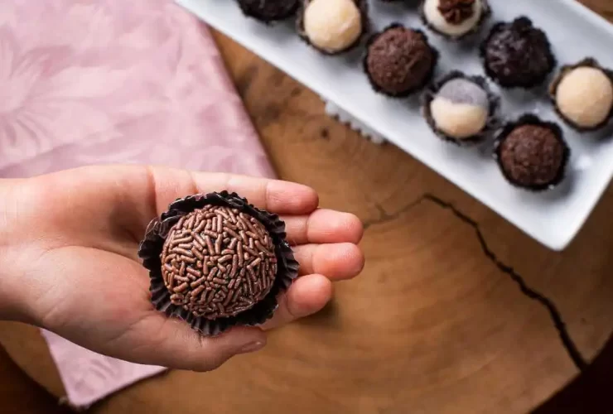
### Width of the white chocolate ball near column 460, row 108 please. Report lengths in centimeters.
Approximately 2.5 cm.

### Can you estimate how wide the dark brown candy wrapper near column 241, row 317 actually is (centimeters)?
Approximately 5.4 cm.

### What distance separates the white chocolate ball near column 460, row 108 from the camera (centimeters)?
Approximately 44.0 cm.

